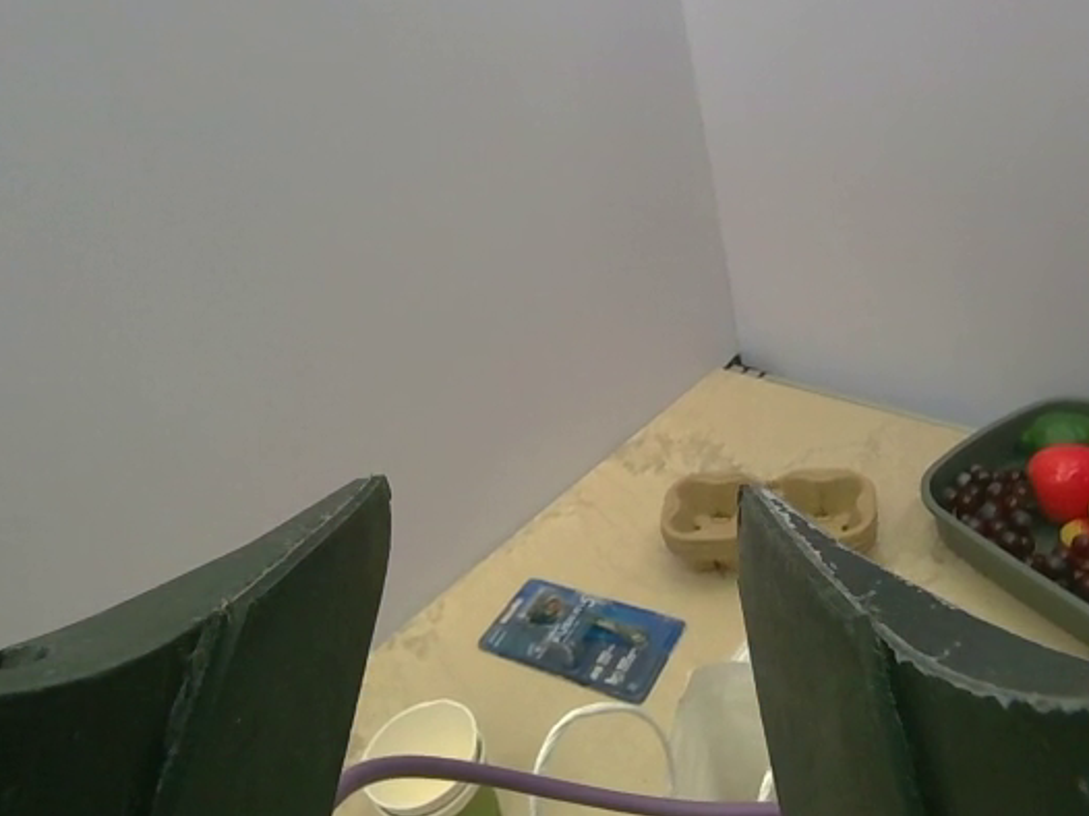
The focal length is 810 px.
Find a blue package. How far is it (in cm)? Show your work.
Location: (605, 645)
Edges: (568, 677), (595, 596)
Apparent size = sqrt((595 - 568)^2 + (677 - 596)^2) = 85 px
Physical size ≈ 8.8 cm
Distance = focal length * physical size / apparent size = 810 * 8.8 / 85 = 83.9 cm
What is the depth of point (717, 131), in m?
1.071
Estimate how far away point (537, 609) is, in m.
0.855
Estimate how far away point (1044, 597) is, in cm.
69.3
